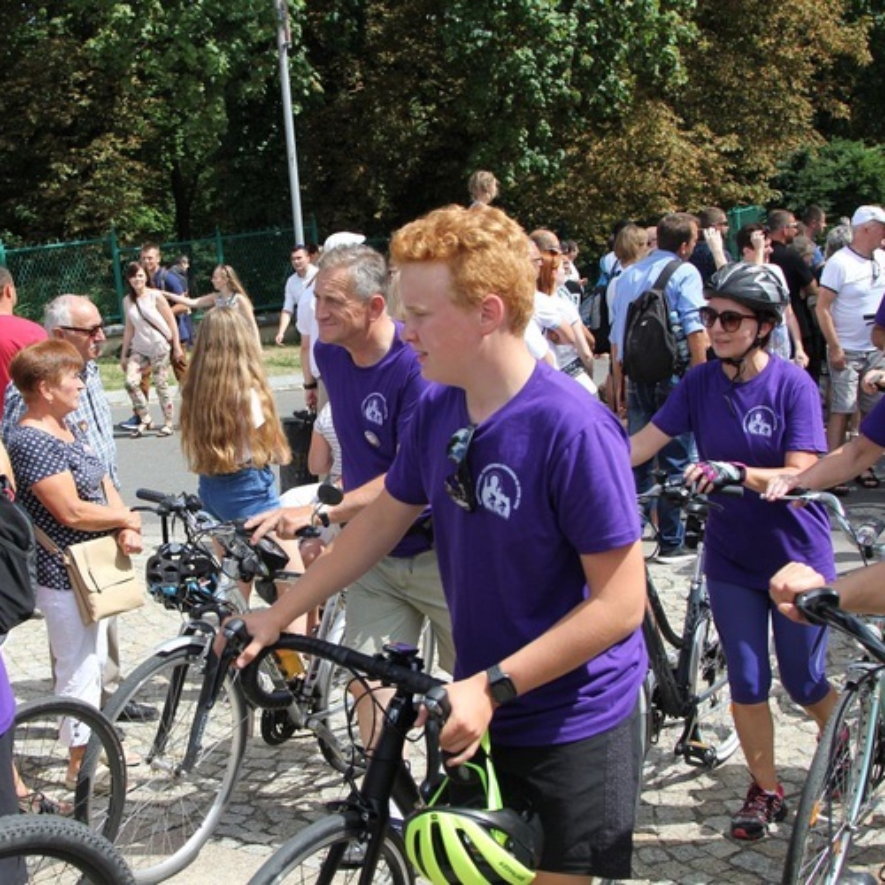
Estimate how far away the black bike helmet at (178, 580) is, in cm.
463.3
